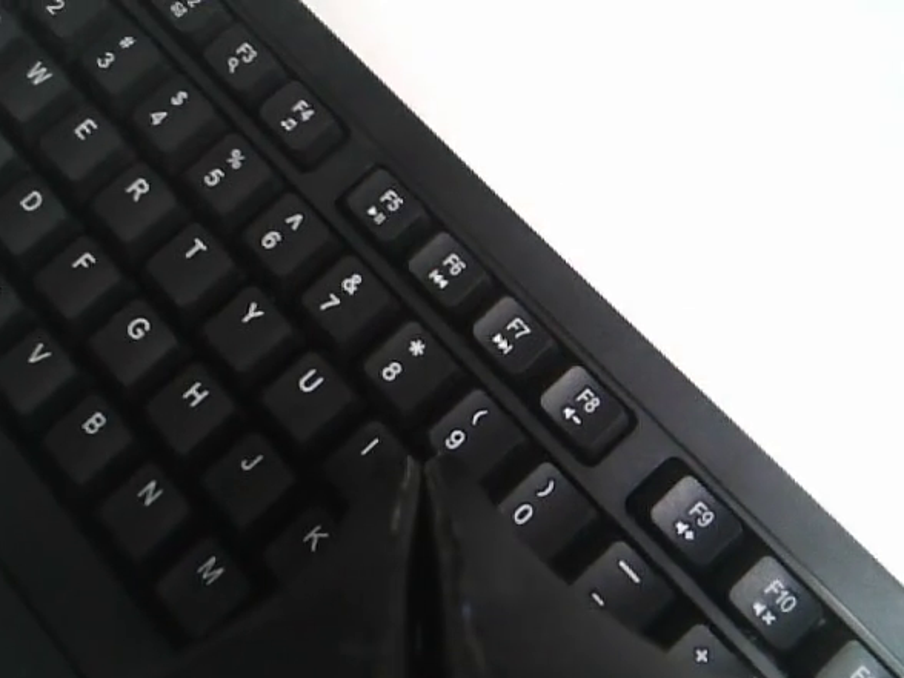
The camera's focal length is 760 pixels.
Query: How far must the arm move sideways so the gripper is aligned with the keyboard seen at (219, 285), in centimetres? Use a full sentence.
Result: For the fingers to line up with the keyboard seen at (219, 285), the hand should shift 4.1 cm left.
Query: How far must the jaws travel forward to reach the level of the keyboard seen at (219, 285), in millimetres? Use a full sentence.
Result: Along where the gripper points, the separation between its tips and the keyboard seen at (219, 285) is 52 mm.
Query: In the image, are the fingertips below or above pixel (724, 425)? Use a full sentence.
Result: In the image, the fingertips are below pixel (724, 425).
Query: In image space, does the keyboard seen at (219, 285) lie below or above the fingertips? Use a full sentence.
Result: The keyboard seen at (219, 285) appears above the fingertips in the frame.
